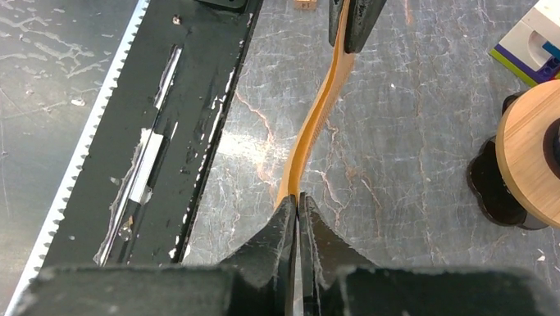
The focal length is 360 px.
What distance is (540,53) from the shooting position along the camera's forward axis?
33.0 centimetres

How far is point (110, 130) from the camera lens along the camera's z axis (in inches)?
14.32

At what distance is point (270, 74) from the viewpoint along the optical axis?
379 mm

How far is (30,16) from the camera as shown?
402mm

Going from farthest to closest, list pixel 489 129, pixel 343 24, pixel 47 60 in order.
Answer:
pixel 47 60 → pixel 489 129 → pixel 343 24

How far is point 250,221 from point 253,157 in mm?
63

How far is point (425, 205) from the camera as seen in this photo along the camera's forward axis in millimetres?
336

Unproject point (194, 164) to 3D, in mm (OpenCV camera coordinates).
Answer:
(-83, 7, 355)

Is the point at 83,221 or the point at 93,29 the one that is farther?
the point at 93,29

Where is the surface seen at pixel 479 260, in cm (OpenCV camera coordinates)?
(18.8, 9.7, 32.1)

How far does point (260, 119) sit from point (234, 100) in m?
0.034

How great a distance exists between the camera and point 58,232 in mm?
338

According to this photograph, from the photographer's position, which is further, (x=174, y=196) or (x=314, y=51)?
(x=314, y=51)

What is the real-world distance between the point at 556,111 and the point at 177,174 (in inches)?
12.97

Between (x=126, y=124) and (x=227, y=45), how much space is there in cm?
13.3

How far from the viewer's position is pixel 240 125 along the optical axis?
0.364 metres

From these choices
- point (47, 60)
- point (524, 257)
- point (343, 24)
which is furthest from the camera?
point (47, 60)

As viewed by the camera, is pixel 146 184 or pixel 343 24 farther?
pixel 146 184

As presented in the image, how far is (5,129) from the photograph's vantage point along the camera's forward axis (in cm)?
36.7

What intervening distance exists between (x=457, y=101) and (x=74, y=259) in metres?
0.406

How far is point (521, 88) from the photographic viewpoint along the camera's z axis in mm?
365

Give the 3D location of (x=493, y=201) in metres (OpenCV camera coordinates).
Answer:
(0.206, 0.042, 0.328)

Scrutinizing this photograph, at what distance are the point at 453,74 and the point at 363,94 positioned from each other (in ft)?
0.334
